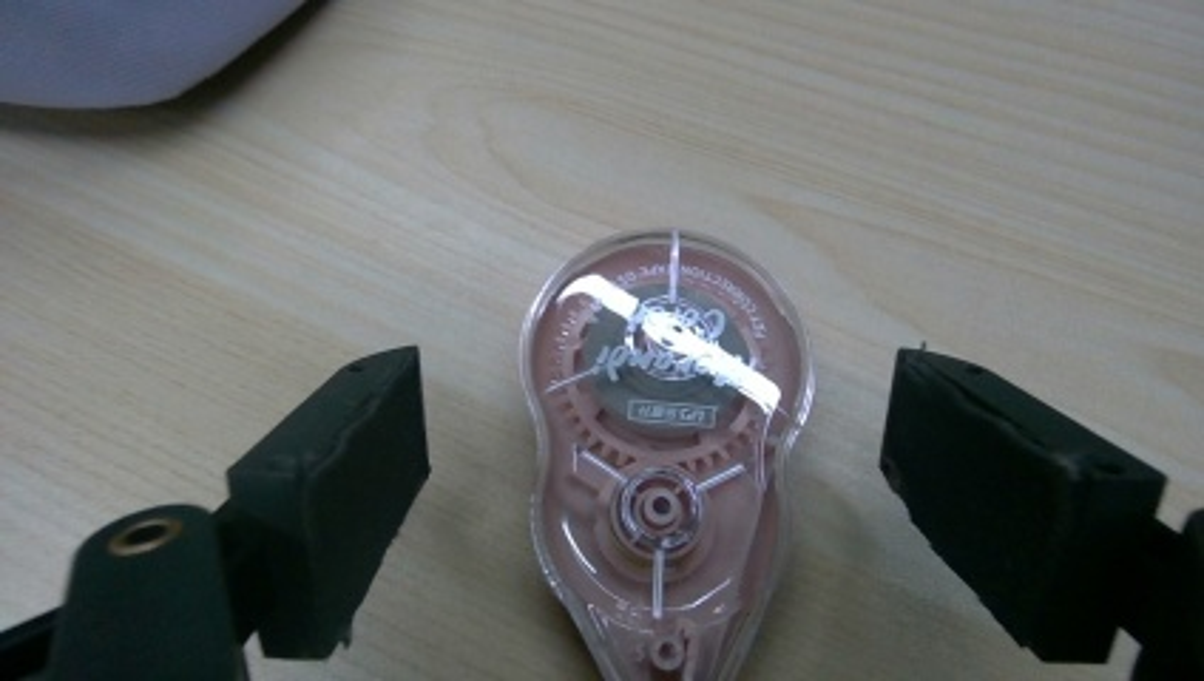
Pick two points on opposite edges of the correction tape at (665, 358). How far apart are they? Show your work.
Physical size ≈ 4.1 cm
Edges: (538, 455), (785, 455)
Size in pixels = 785 - 538 = 247 px
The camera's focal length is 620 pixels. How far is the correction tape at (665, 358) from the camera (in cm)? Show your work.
Depth = focal length · physical size / size in pixels = 620 · 4.1 / 247 = 10.3 cm
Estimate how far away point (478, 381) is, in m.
0.122
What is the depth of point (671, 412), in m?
0.103
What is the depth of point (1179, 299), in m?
0.133
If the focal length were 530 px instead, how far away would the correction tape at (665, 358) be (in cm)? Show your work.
Depth = focal length · physical size / size in pixels = 530 · 4.1 / 247 = 8.8 cm
